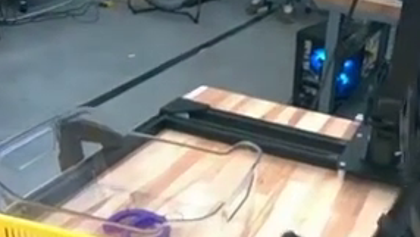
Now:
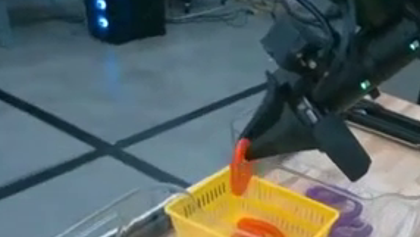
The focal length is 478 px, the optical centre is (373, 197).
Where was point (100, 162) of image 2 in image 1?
out of view
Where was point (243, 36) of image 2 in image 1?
[95, 32]
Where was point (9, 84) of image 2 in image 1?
out of view
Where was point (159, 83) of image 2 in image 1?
out of view
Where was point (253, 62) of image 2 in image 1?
[111, 61]
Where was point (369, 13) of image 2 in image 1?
moved
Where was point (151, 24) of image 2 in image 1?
out of view
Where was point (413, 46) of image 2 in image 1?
moved
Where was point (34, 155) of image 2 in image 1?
out of view
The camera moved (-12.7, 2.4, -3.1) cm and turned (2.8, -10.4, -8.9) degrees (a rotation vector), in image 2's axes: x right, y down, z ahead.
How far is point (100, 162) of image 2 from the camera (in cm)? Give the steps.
Same point in image 1: out of view, so can't triangulate
Depth ≈ 214.2 cm
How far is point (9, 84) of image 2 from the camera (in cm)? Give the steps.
Same point in image 1: out of view, so can't triangulate
Depth ≈ 257.5 cm
